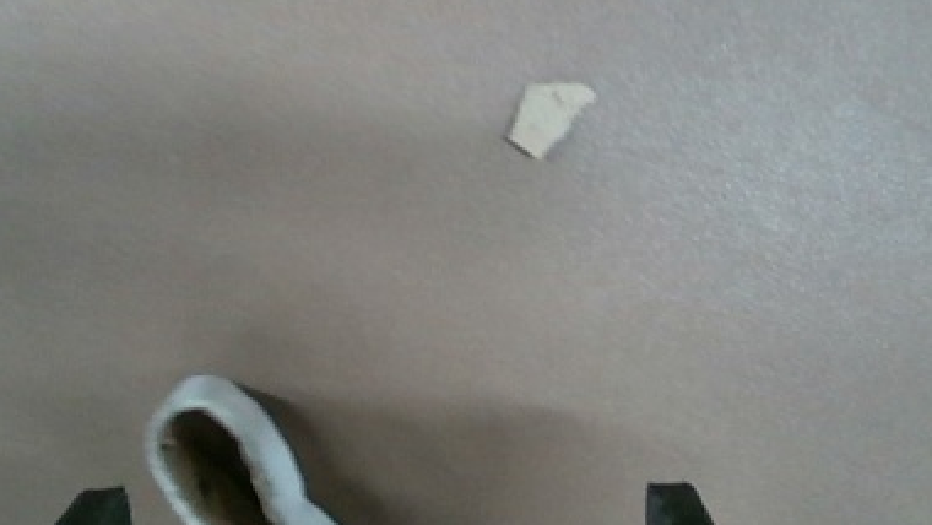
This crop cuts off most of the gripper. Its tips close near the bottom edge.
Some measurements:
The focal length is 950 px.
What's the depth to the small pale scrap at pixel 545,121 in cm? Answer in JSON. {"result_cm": 18.5}
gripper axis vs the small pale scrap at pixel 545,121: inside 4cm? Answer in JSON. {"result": false}
